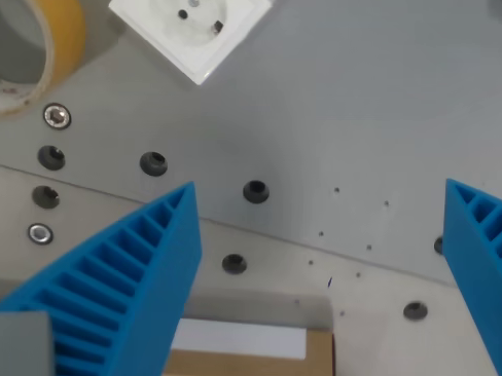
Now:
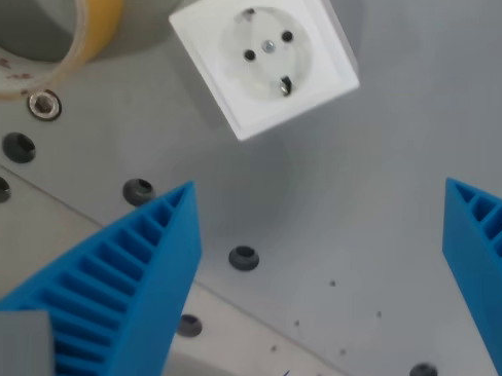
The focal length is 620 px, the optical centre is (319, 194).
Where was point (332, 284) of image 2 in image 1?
[336, 189]
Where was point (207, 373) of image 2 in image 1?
[265, 300]
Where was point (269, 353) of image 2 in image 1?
[308, 268]
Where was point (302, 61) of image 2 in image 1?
[222, 2]
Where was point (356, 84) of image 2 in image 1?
[269, 5]
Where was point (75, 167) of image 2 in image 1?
[98, 159]
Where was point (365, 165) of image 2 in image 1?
[322, 77]
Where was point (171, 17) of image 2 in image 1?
[110, 4]
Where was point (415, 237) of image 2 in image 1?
[388, 126]
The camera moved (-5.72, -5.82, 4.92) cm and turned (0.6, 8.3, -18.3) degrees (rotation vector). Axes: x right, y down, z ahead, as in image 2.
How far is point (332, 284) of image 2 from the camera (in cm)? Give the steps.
Match in image 1: (336, 189)
Lens distortion: small
With the camera's turn undone = (336, 189) rotated by (-0.6, -8.3, 18.3) degrees = (247, 187)
Shift in y = 187 - 284 = -97 px
Pixels from centre = 187 - 194 = -7 px
Depth = (focal length · move down - pixels from centre · move ahead) / shift = (620 · (-5.82) - (-7) · 4.92) / (-97) = (-3608.4 - (-34.44)) / (-97) = -3573.96 / (-97) = 36.8 cm
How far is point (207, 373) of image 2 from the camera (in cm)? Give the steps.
Match in image 1: (265, 300)
Lens distortion: small
With the camera's turn undone = (265, 300) rotated by (-0.6, -8.3, 18.3) degrees = (141, 272)
Shift in y = 272 - 373 = -101 px
Pixels from centre = 272 - 194 = 78 px
Depth = (focal length · move down - pixels from centre · move ahead) / shift = (620 · (-5.82) - 78 · 4.92) / (-101) = (-3608.4 - 383.76) / (-101) = -3992.16 / (-101) = 39.5 cm
